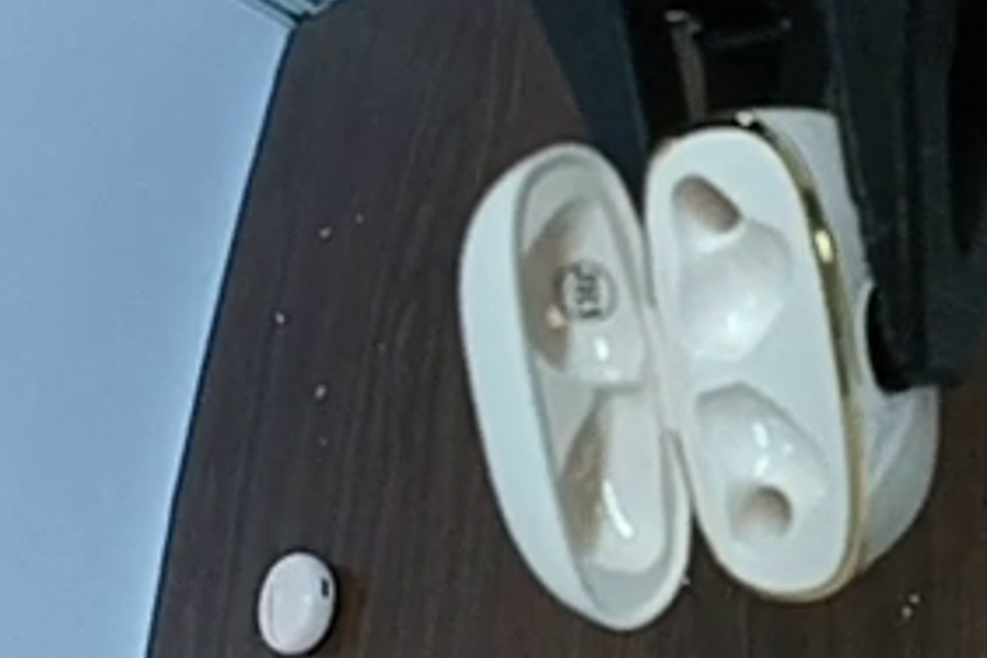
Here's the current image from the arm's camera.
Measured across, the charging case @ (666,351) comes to 4.1 cm.
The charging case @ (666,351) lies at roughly 13.0 cm from the camera.
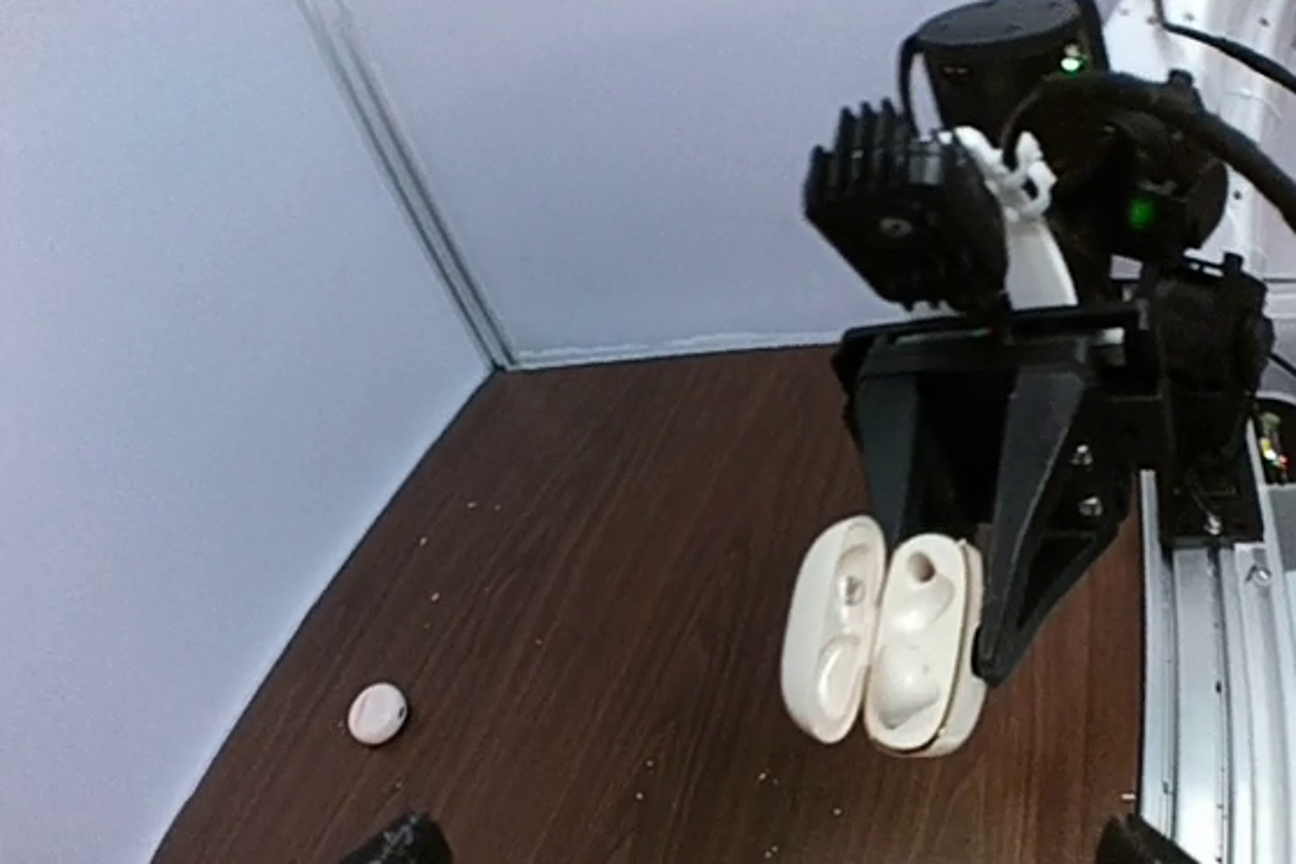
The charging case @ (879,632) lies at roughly 18.1 cm from the camera.
